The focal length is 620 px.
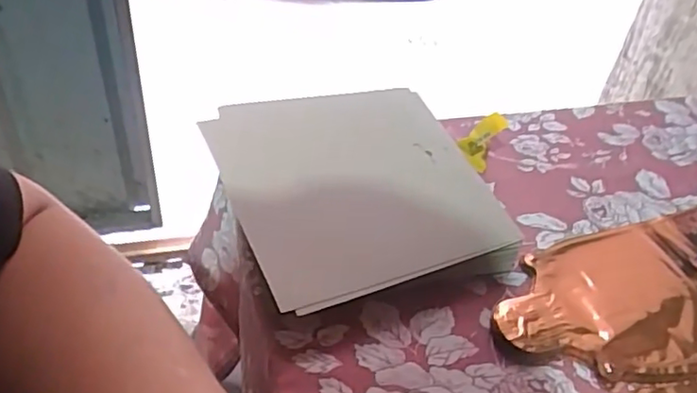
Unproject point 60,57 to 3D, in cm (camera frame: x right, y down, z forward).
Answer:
(-56.4, -27.3, 120.9)

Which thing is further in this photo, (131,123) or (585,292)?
(131,123)

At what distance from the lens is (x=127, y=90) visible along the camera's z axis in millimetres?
1280

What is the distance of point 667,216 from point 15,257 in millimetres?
445

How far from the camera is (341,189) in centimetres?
43.2

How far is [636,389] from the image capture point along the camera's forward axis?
365mm

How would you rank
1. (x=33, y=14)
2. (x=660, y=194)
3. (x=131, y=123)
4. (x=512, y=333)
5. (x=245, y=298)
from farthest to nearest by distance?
(x=131, y=123), (x=33, y=14), (x=660, y=194), (x=245, y=298), (x=512, y=333)

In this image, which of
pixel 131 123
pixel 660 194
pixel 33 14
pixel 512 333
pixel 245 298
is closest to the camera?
pixel 512 333

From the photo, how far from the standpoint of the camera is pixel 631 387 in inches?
14.40

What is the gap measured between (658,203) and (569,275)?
0.131 meters

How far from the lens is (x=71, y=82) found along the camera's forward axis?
4.103 feet

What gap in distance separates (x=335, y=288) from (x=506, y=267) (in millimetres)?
126

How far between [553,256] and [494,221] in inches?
2.10

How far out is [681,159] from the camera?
21.04 inches

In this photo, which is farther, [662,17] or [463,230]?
[662,17]

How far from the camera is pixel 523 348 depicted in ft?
1.217

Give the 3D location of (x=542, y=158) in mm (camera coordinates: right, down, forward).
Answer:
(164, -32, 522)

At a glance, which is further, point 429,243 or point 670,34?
point 670,34

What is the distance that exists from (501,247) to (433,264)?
0.167 ft

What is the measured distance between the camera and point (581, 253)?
0.432m

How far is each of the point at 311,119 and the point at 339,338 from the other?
204 mm

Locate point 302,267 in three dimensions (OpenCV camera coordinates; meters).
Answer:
(-0.028, 0.043, 0.374)

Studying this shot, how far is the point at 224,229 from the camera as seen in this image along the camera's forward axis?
0.545 metres
